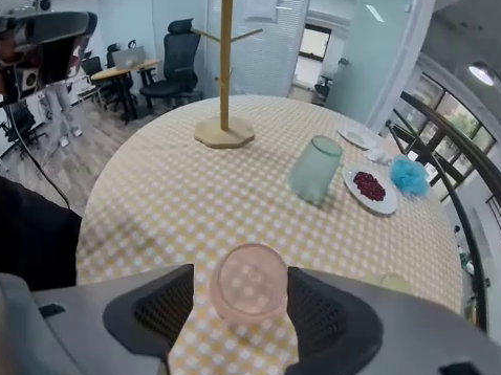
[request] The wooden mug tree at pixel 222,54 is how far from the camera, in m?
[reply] Roughly 0.26m from the viewpoint.
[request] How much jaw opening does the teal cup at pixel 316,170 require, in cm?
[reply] About 7cm.
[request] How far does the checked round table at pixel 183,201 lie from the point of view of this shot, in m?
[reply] The depth is 0.25m.
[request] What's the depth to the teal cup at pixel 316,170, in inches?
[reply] I'd estimate 9in.
